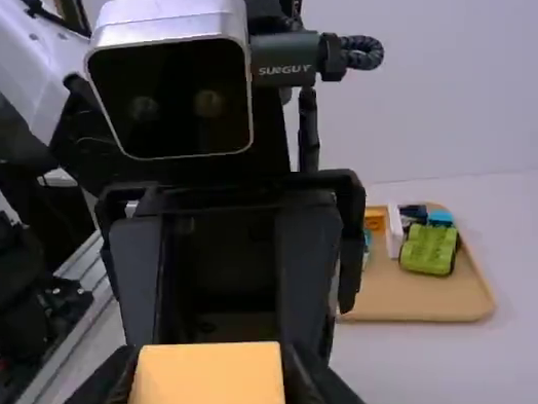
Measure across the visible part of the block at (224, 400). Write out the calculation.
Physical size ≈ 3.0 cm
Edge pixels: (128, 400), (284, 400)
Apparent size = 284 - 128 = 156 px
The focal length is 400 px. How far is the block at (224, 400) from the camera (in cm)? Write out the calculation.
Distance from the camera = focal length · physical size / apparent size = 400 · 3.0 / 156 = 7.7 cm
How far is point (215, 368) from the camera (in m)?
0.081
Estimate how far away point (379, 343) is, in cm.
42.5
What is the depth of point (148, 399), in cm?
7.8
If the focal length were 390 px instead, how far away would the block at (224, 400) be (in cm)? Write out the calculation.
Distance from the camera = focal length · physical size / apparent size = 390 · 3.0 / 156 = 7.5 cm
